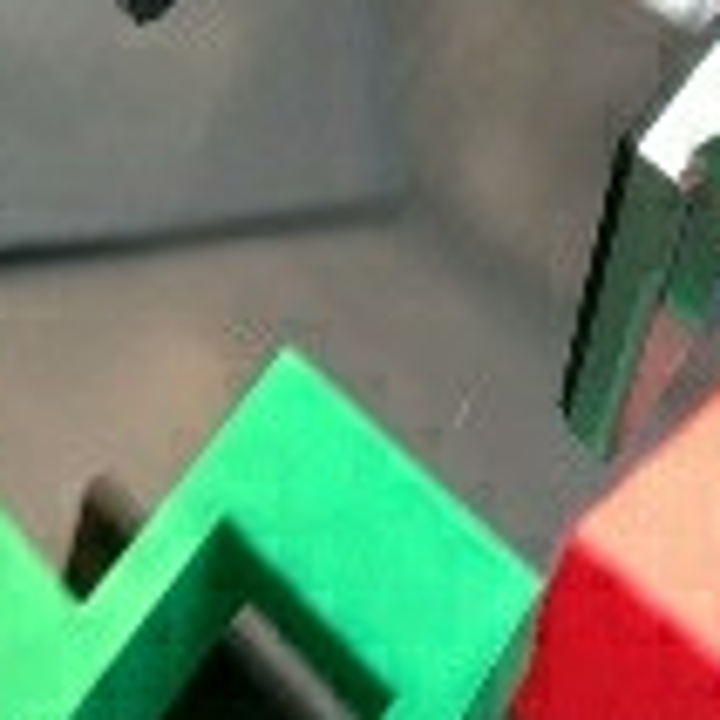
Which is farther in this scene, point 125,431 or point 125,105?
point 125,105

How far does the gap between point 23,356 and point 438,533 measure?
8.38 inches

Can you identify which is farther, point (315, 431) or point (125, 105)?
point (125, 105)

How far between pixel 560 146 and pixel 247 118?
7.64 inches

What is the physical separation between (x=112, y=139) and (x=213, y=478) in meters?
0.280

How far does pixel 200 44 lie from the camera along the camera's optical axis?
1.691 ft

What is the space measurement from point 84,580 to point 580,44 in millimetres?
461

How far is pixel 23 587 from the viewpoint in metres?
0.189

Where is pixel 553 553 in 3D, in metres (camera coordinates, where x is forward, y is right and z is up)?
(0.420, 0.076, -0.057)

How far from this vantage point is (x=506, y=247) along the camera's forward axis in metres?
0.639

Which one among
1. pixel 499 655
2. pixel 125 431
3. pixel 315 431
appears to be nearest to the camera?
pixel 499 655

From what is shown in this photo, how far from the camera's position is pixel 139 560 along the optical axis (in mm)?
191

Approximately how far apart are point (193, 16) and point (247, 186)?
67mm

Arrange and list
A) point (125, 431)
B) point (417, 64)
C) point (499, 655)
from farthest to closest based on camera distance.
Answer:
point (417, 64) > point (125, 431) > point (499, 655)

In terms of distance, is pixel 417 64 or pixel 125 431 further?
pixel 417 64

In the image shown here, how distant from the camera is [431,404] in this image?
1.550 feet

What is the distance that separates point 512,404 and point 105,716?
34.6cm

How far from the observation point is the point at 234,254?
19.61 inches

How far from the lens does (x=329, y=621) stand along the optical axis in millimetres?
184

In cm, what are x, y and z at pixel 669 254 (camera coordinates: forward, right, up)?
(11.5, 3.3, 0.8)

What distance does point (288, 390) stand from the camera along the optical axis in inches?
8.07

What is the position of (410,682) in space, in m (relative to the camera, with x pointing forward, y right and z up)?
(0.179, 0.008, -0.041)

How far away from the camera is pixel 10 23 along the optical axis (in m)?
0.417
